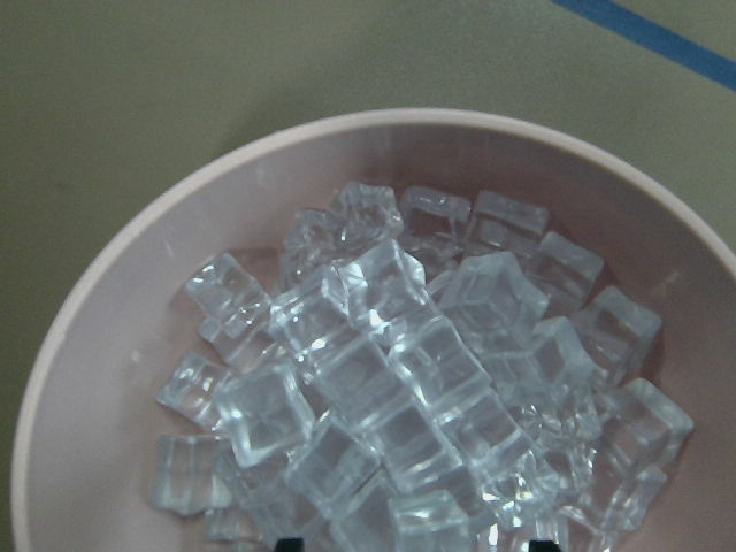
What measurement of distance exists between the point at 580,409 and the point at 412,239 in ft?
0.252

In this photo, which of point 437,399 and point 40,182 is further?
point 40,182

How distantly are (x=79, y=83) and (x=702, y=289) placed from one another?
9.18 inches

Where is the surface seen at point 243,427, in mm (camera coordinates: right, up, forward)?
(-39, -47, 163)

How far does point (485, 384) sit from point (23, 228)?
0.196 meters

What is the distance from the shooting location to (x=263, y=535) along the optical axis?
0.183 meters

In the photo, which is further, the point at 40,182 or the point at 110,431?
the point at 40,182

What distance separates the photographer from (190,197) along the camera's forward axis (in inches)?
4.95

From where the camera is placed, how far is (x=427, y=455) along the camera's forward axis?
0.167 metres

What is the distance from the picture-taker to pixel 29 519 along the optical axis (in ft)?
0.431

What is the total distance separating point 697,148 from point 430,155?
0.139m

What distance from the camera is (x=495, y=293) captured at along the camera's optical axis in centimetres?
16.4

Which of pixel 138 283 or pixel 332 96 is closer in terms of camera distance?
pixel 138 283

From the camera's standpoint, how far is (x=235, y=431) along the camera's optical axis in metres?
0.163

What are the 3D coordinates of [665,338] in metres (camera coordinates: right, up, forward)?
(0.091, -0.020, 0.163)

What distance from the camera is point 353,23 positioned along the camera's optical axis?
0.213 meters

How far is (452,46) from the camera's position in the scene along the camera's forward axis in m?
0.214

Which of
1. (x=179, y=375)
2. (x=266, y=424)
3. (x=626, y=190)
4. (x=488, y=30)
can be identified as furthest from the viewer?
(x=488, y=30)

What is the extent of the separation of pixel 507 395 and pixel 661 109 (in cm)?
13.8

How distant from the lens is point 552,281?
0.166 metres

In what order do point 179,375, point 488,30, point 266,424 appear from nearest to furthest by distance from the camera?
point 266,424 → point 179,375 → point 488,30

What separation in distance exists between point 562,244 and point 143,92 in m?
0.173

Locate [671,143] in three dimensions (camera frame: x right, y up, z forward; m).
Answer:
(0.124, 0.054, 0.218)
